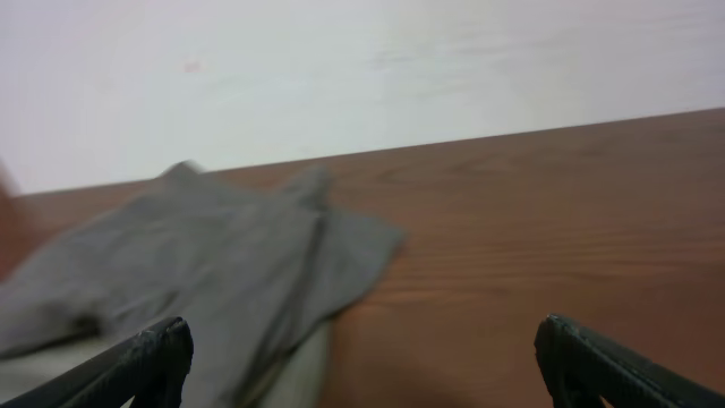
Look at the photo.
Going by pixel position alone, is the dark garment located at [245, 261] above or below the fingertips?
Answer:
Above
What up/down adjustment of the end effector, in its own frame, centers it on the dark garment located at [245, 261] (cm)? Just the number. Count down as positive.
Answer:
8.2
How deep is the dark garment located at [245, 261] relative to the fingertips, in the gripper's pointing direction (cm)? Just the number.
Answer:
15.1
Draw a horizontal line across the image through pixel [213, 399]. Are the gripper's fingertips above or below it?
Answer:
Above
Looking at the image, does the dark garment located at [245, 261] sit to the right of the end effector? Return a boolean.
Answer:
False
